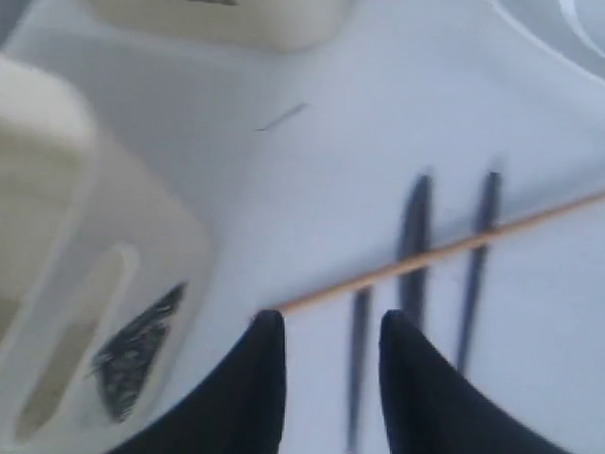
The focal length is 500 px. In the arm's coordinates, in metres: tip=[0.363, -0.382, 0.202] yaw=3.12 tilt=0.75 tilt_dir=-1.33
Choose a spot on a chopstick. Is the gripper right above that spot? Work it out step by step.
Chopstick: at (426, 258)
Where the gripper would land: (400, 377)
Offset right in the picture ~ 0.020 m
Offset up in the picture ~ 0.065 m
Picture right, in the arm's axes = (cos(yaw), sin(yaw)) = (cos(3.12), sin(3.12)) = (-1.000, 0.022)
Picture up, in the arm's axes = (-sin(yaw), cos(yaw)) = (-0.022, -1.000)
Move = offset right * picture right + offset up * picture up = 0.020 * (-1.000, 0.022) + 0.065 * (-0.022, -1.000) = (-0.021, -0.065) m
Target = tip + move = (0.363, -0.382) + (-0.021, -0.065) = (0.342, -0.447) m
Distance to move = sqrt((-0.021)**2 + (-0.065)**2) = 0.068 m
Lined up (within 0.02 m)? 0.068 >= 0.02, so no
